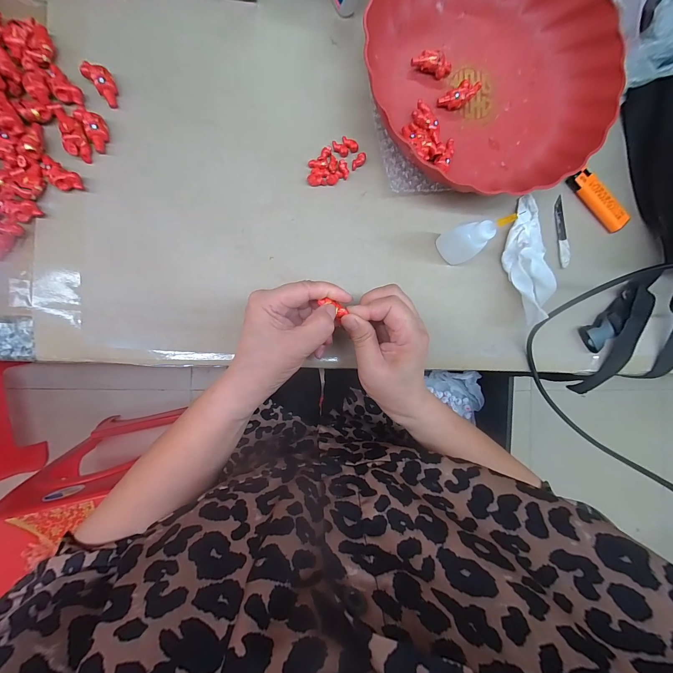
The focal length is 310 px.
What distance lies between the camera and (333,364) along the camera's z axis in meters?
0.31

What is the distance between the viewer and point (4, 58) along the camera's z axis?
0.25 meters

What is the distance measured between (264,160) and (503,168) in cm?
24.9

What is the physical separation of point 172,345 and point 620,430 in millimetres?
1944

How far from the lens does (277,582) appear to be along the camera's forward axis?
161mm

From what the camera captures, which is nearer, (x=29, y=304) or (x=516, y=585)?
(x=516, y=585)

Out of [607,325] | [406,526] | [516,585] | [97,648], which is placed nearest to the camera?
[97,648]

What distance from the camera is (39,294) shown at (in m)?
0.27

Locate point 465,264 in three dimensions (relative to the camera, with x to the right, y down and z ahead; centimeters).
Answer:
(13.8, -7.7, 32.7)

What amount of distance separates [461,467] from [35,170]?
1.391 feet

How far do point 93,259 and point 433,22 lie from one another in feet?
1.33

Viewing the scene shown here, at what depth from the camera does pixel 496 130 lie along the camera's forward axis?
0.33 meters

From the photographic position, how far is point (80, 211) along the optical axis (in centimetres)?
27.1

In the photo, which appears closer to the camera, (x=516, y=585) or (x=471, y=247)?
(x=516, y=585)

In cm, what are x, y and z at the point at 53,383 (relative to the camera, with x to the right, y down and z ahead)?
(-84.8, 14.1, 91.9)

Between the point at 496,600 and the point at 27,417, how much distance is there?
1.21 meters

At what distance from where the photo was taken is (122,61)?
0.28 m

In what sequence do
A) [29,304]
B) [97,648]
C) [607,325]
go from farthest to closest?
[607,325] > [29,304] > [97,648]

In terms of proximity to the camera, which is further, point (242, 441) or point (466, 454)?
point (242, 441)

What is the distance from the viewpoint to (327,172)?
0.30 metres

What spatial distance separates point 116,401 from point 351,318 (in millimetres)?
1141

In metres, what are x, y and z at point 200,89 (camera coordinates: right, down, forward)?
(-0.130, -0.236, 0.292)

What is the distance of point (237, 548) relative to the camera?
189mm
